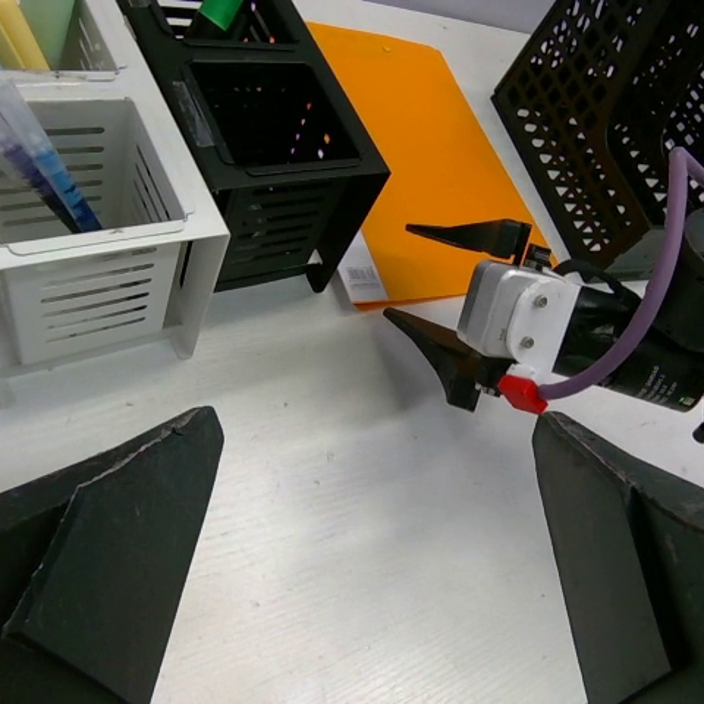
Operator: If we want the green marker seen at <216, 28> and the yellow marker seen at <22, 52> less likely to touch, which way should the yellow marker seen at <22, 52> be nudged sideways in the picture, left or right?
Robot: Left.
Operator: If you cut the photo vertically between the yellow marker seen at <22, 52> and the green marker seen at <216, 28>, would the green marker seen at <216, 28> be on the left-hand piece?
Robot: No.
